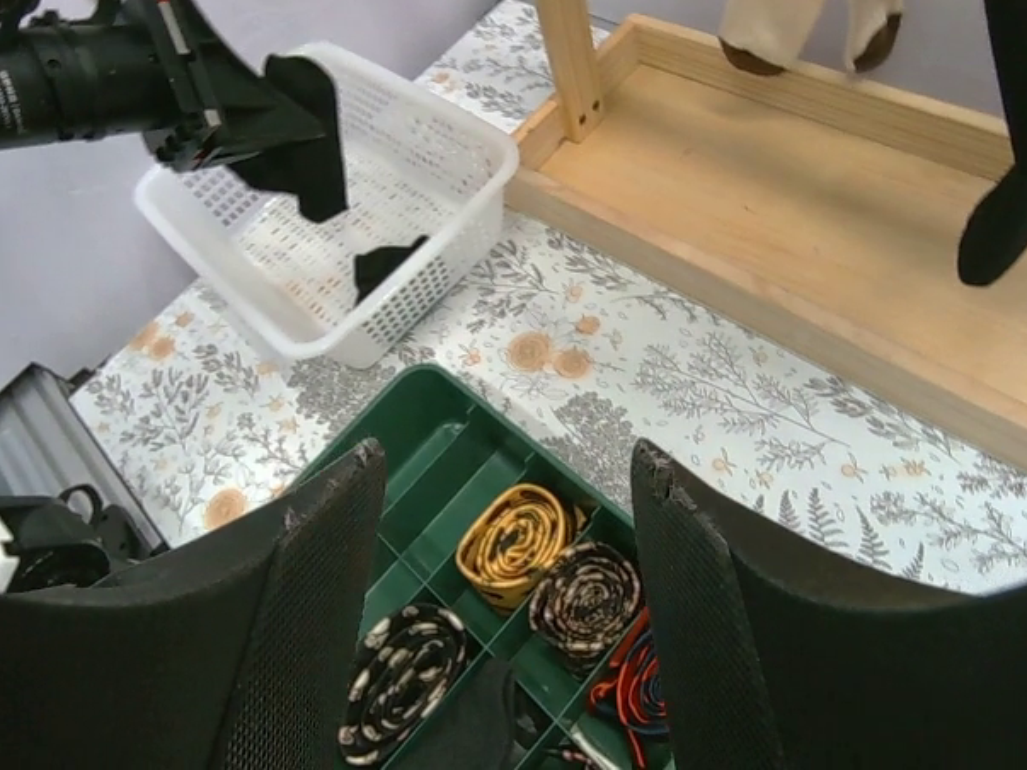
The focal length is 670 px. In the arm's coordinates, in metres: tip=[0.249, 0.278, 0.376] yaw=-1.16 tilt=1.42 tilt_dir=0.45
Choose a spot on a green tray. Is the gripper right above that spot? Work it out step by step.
Green tray: pixel (455, 453)
Spot straight below the gripper: (649, 663)
Offset right in the picture ~ -0.125 m
Offset up in the picture ~ 0.142 m
Picture right, in the arm's axes = (cos(yaw), sin(yaw)) = (cos(-1.16), sin(-1.16)) = (0.399, -0.917)
Picture up, in the arm's axes = (-sin(yaw), cos(yaw)) = (0.917, 0.399)
Move = offset right * picture right + offset up * picture up = -0.125 * (0.399, -0.917) + 0.142 * (0.917, 0.399) = (0.080, 0.171) m
Target = tip + move = (0.249, 0.278) + (0.080, 0.171) = (0.329, 0.449) m
Distance to move = sqrt(0.080**2 + 0.171**2) = 0.189 m
Lined up (within 0.02 m)? 0.189 >= 0.02, so no
